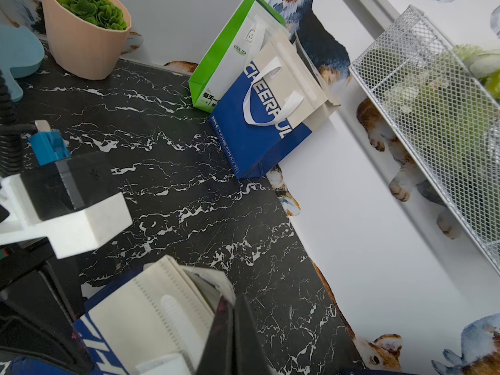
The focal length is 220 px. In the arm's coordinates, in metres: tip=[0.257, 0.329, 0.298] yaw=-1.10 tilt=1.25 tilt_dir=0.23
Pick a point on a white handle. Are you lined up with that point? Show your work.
White handle: pixel (292, 102)
Where the gripper would land if lowered vertically: (104, 354)
Gap right in the image ≈ 0.171 m
Gap up in the image ≈ 0.378 m
Image right, in the arm's axes = (cos(yaw), sin(yaw)) = (cos(-1.10), sin(-1.10)) = (0.454, -0.891)
Image up, in the arm's axes = (-sin(yaw), cos(yaw)) = (0.891, 0.454)
Move = gap right × image right + gap up × image up = 0.171 × (0.454, -0.891) + 0.378 × (0.891, 0.454) = (0.414, 0.019) m
Goal = tip + move = (0.257, 0.329) + (0.414, 0.019) = (0.671, 0.348) m
Length of the move = √(0.414² + 0.019²) = 0.414 m
Lined up (within 0.02 m)? 0.414 ≥ 0.02, so no
